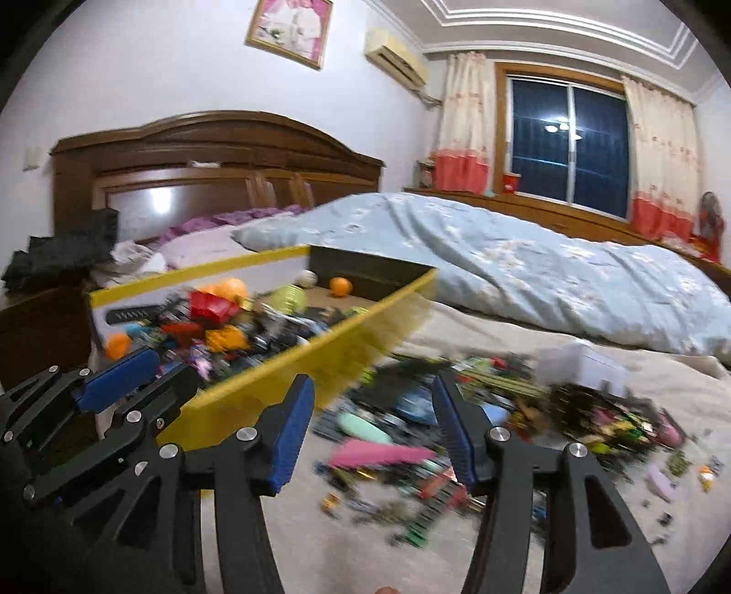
Comparing how far the point at (460, 149) and the bed at (594, 283) are from the camera, the farther is the point at (460, 149).
In camera coordinates, the point at (352, 433) has a depth of 22 centimetres.
The distance separating the point at (352, 433) and the bed at (594, 283) is roughly 61 centimetres.
In camera coordinates, the point at (482, 291) has a depth of 54 centimetres.
The point at (506, 205) is at a depth of 215 centimetres.
Relative to the camera, the point at (483, 225) sits at a depth of 76 centimetres.
The point at (547, 146) is at a depth of 204 centimetres.
Along the camera's viewing axis, the point at (169, 118) is 70 centimetres out.
